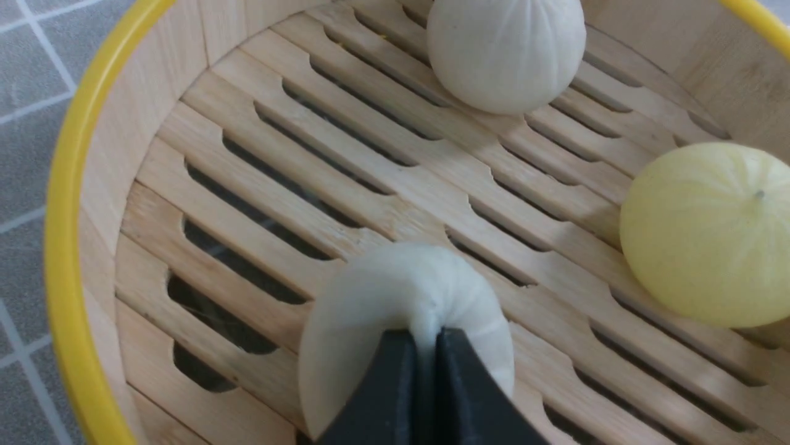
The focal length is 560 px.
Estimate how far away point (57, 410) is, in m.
0.14
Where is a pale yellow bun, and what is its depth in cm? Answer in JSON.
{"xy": [710, 232], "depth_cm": 16.0}
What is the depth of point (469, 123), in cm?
19.7
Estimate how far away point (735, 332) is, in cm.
17.8
